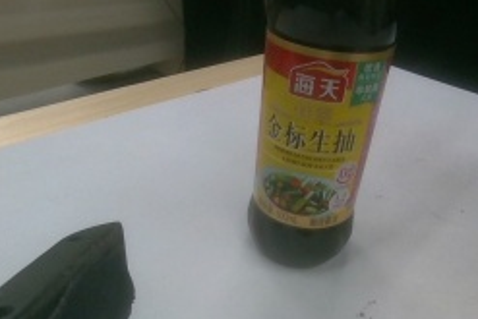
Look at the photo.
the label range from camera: 182 millimetres
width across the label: 55 millimetres
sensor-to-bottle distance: 166 millimetres
